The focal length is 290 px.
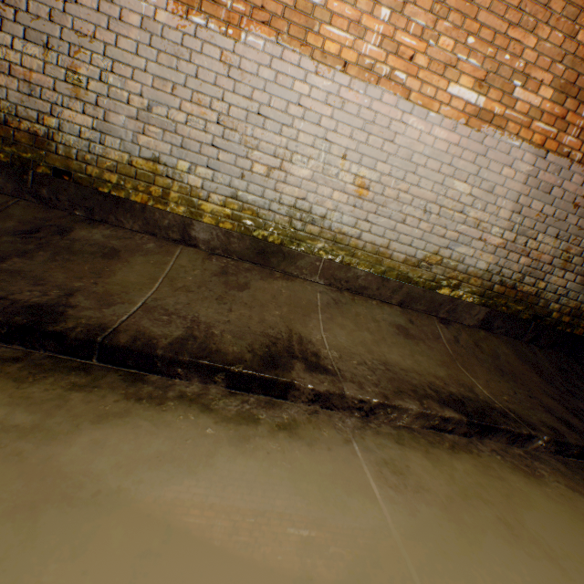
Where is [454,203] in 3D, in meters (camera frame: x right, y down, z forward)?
(1.63, -0.88, 2.93)

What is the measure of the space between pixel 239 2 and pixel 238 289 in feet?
7.47

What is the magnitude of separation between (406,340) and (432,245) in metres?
1.12

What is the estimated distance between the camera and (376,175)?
2.77 m

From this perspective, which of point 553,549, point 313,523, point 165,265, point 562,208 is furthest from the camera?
point 562,208

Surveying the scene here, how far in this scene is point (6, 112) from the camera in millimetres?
2312

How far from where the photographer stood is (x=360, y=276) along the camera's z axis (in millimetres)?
2871

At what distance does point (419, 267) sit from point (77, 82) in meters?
3.42

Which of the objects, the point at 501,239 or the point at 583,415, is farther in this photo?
the point at 501,239

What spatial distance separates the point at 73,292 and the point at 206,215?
4.26 feet

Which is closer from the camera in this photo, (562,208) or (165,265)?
(165,265)

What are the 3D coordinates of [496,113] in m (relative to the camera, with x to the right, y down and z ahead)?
(1.93, -1.68, 2.75)

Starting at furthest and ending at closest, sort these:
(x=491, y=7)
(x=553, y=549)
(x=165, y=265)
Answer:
(x=491, y=7)
(x=165, y=265)
(x=553, y=549)

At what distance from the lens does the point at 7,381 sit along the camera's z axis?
1103 mm

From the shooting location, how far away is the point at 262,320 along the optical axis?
6.91 feet

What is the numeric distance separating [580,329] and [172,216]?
186 inches

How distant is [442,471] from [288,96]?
2875mm

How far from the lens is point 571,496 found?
148 centimetres

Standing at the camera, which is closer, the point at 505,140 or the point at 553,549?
the point at 553,549

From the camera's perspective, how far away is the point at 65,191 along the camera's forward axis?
2393 millimetres

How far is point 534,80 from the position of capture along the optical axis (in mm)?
2701

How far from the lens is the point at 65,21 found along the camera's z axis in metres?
2.22

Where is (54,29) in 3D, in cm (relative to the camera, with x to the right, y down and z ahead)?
(-181, -200, 223)
